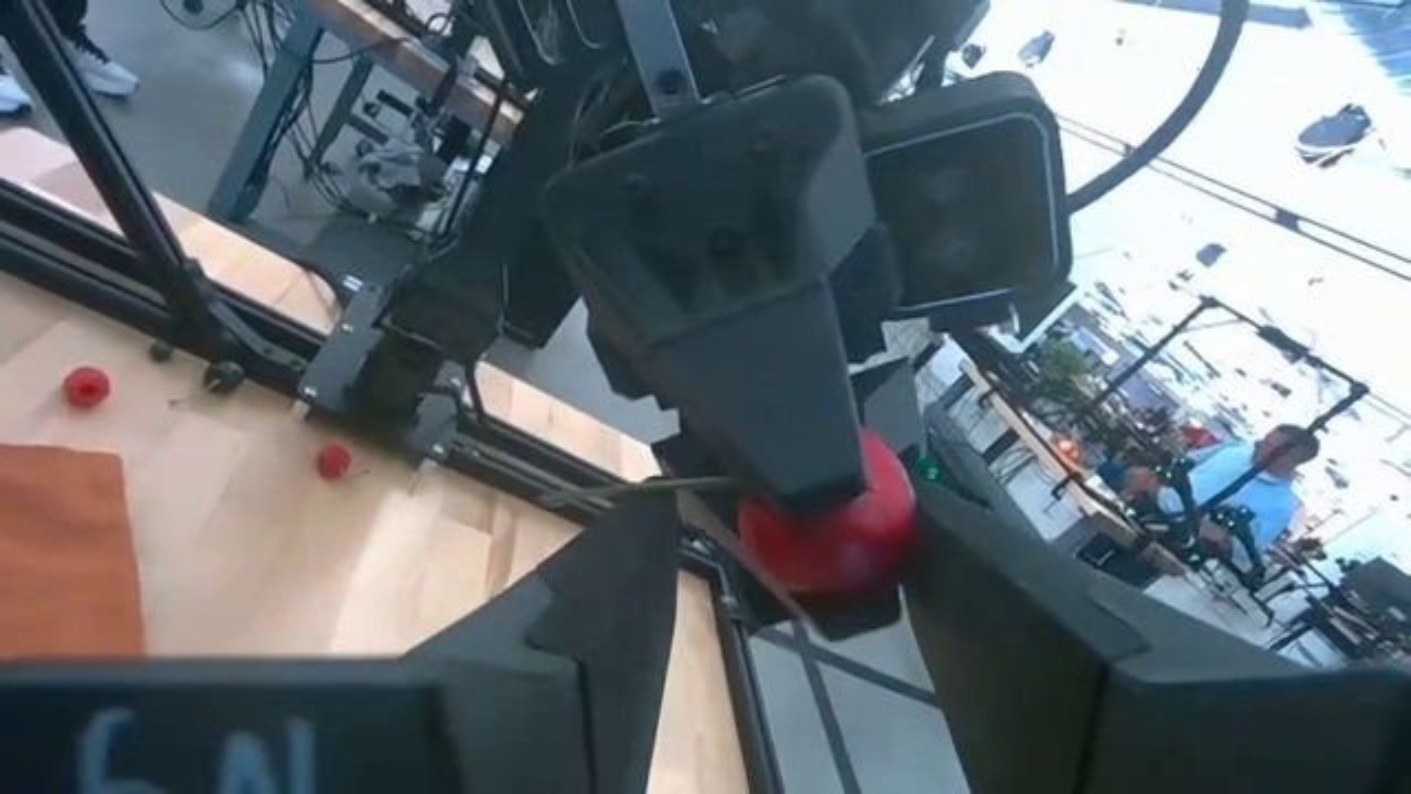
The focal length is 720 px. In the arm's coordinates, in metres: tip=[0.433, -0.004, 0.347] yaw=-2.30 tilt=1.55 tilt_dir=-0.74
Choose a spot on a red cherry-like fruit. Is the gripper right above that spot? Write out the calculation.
Red cherry-like fruit: at (830, 552)
Spot straight below the gripper: (775, 515)
Gap right in the picture ~ 0.005 m
Gap up in the picture ~ -0.012 m
Picture right, in the arm's axes = (cos(yaw), sin(yaw)) = (cos(-2.30), sin(-2.30)) = (-0.666, -0.746)
Picture up, in the arm's axes = (-sin(yaw), cos(yaw)) = (0.746, -0.666)
Move = gap right * picture right + gap up * picture up = 0.005 * (-0.666, -0.746) + (-0.012) * (0.746, -0.666) = (-0.012, 0.004) m
Goal = tip + move = (0.433, -0.004) + (-0.012, 0.004) = (0.421, 0.000) m
Distance to move = sqrt((-0.012)**2 + 0.004**2) = 0.013 m
Lined up (within 0.02 m)? 0.013 < 0.02, so yes
